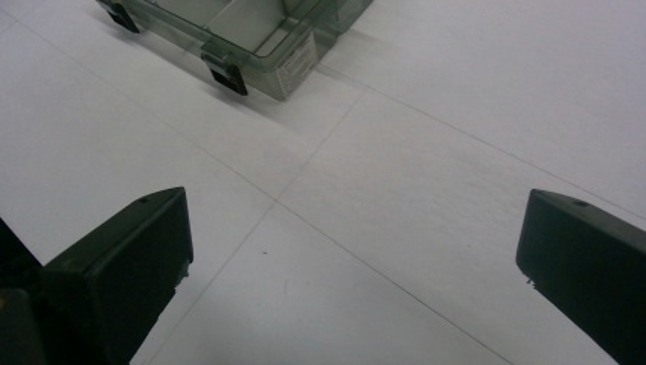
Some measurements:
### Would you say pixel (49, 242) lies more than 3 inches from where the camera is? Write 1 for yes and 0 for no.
1

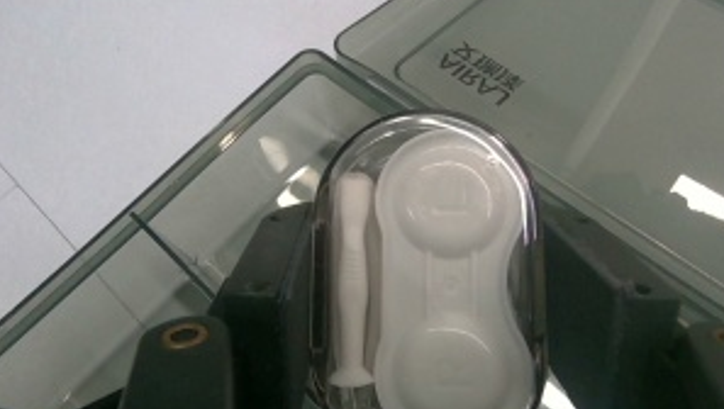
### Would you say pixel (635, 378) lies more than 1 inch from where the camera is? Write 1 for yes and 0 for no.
1

